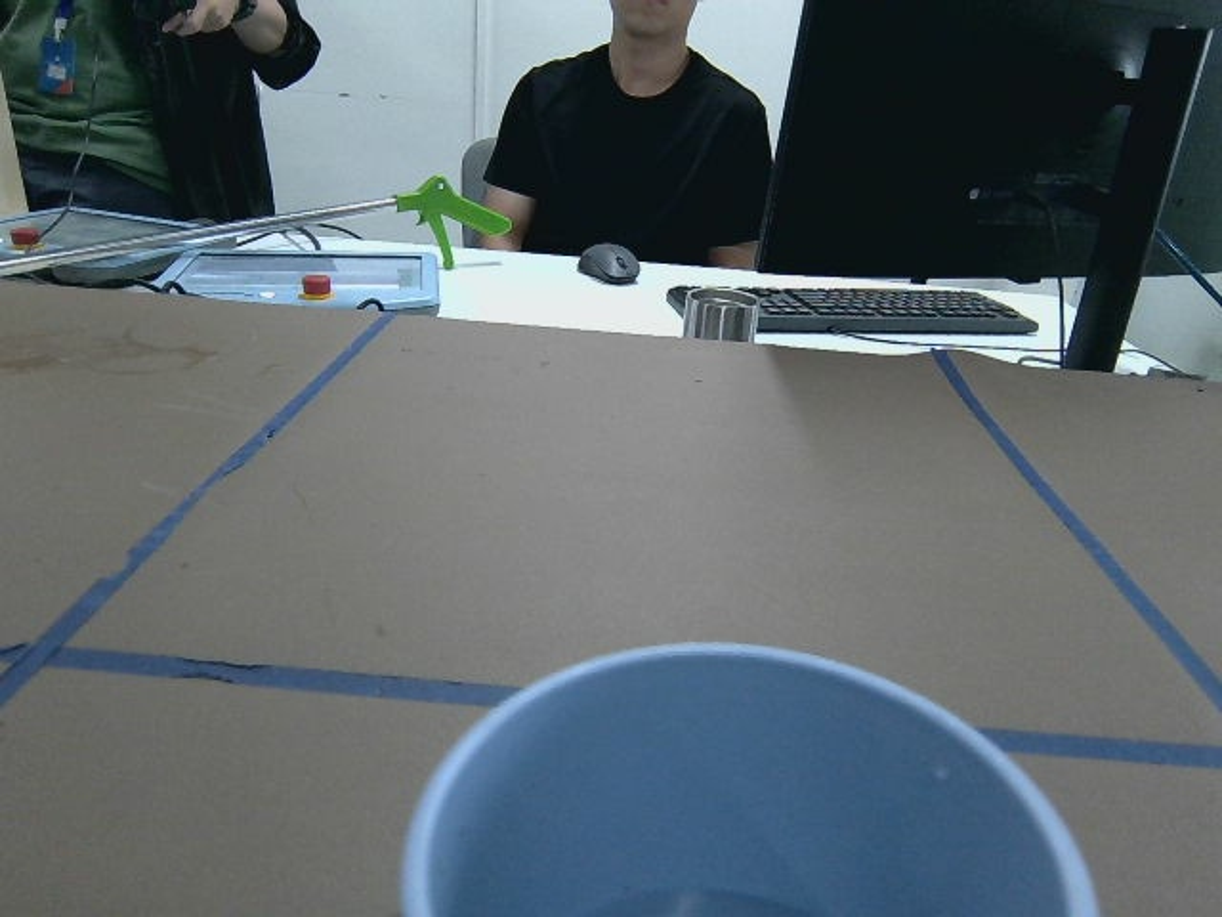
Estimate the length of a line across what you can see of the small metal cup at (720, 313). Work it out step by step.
Physical span ≈ 5.5 cm
Endpoints: (684, 311), (756, 316)
Span in the image = √((756 − 684)² + (316 − 311)²) = 72 px
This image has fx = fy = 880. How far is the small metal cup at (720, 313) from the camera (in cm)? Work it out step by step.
Distance from the camera = focal length × physical span ÷ span in the image = 880 × 5.5 ÷ 72 = 67.2 cm
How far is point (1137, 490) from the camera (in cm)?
46.7
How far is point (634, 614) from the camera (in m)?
0.330
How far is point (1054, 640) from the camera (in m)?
0.335
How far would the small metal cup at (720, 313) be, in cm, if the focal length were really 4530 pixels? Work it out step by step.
Distance from the camera = focal length × physical span ÷ span in the image = 4530 × 5.5 ÷ 72 = 346.0 cm
